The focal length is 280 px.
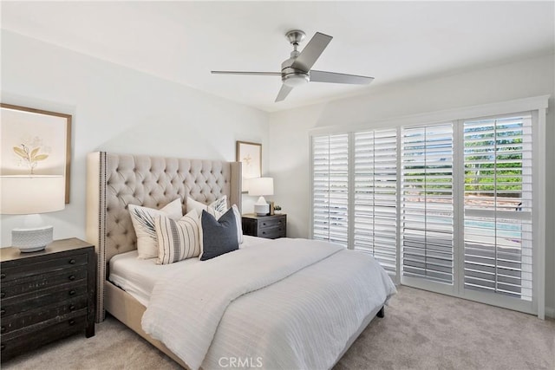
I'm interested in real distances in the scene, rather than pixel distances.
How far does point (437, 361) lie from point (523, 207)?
5.91ft

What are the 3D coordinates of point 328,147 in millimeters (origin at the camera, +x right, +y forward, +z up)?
(745, 4109, 548)

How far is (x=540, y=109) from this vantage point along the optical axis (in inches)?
105

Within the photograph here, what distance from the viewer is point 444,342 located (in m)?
2.26

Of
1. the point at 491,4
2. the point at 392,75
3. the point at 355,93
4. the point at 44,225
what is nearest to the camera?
the point at 491,4

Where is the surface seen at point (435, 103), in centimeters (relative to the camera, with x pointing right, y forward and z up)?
(188, 332, 97)

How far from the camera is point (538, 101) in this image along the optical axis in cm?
267

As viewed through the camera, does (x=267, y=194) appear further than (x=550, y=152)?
Yes

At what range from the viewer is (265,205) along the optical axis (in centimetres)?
427

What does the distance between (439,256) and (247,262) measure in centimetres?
233

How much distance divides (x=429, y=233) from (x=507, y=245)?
70 centimetres

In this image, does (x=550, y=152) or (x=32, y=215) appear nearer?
(x=32, y=215)

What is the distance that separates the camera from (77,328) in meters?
2.24

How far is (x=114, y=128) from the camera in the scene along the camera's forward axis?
291cm

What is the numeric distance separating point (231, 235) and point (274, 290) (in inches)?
41.4

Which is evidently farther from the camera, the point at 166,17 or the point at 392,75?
the point at 392,75

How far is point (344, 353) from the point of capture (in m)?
2.08

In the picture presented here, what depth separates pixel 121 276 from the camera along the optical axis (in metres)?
2.42

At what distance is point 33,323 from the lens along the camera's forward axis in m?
2.03

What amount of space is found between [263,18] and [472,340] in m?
3.05

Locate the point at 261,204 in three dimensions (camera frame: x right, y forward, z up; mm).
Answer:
(-244, 4250, -303)

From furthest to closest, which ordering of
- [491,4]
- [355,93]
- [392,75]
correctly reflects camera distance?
[355,93], [392,75], [491,4]

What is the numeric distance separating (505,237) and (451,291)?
82 centimetres
